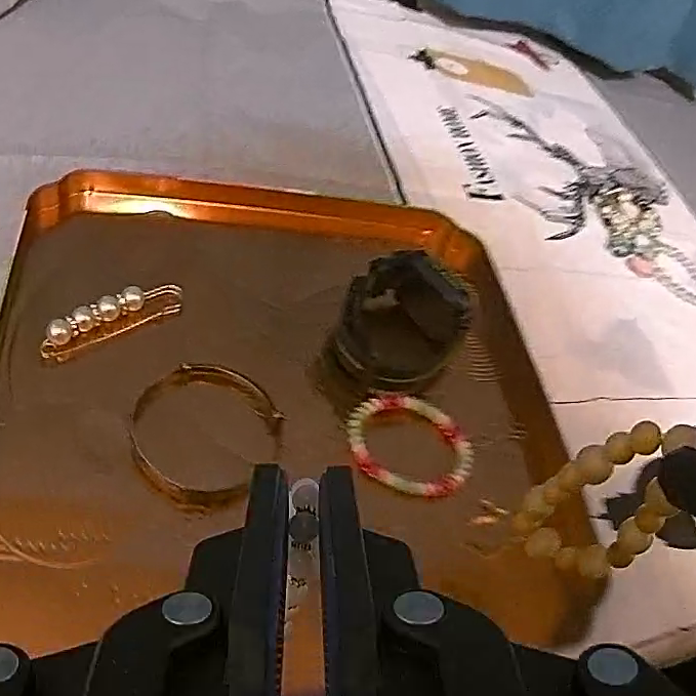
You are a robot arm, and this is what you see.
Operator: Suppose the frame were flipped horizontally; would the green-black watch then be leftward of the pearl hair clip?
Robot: yes
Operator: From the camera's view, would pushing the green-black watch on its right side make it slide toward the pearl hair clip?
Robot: yes
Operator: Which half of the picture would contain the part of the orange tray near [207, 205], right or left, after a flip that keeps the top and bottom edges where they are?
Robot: right
